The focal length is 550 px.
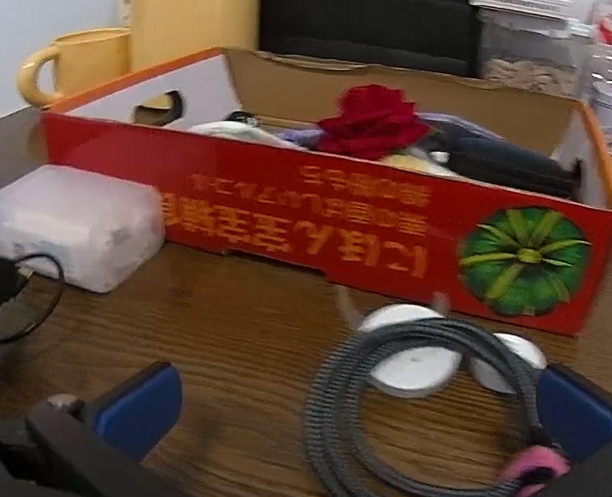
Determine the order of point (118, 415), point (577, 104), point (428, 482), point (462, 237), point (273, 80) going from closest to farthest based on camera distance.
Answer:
1. point (118, 415)
2. point (428, 482)
3. point (462, 237)
4. point (577, 104)
5. point (273, 80)

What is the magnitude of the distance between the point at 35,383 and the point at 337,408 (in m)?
0.128

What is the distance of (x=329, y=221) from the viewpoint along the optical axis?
260 mm

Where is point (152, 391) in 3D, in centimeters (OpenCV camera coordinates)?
(-3.4, 3.1, 11.5)

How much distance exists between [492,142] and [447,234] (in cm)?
7.5

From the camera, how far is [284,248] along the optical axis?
0.278 meters

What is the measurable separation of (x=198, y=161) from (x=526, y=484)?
0.682 ft

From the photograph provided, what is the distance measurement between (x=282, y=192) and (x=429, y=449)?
0.136 m

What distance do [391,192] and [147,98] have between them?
237 millimetres

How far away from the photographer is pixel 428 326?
8.20 inches

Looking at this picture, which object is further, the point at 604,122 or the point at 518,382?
the point at 604,122

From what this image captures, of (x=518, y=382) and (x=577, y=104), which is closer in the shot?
(x=518, y=382)

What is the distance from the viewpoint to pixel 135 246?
279 mm

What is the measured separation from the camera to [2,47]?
3.151 ft

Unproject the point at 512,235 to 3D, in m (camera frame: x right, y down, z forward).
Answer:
(0.089, -0.005, 0.227)

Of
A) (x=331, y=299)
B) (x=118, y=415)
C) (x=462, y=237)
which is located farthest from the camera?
(x=331, y=299)

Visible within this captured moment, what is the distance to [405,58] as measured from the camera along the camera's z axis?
0.561 meters

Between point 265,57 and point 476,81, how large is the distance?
0.611 ft

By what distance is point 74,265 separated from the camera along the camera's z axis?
251 mm

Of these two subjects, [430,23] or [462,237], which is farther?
[430,23]

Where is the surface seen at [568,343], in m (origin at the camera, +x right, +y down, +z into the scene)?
(0.124, 0.046, 0.239)

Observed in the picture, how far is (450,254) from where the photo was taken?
244mm

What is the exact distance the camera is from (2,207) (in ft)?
0.858
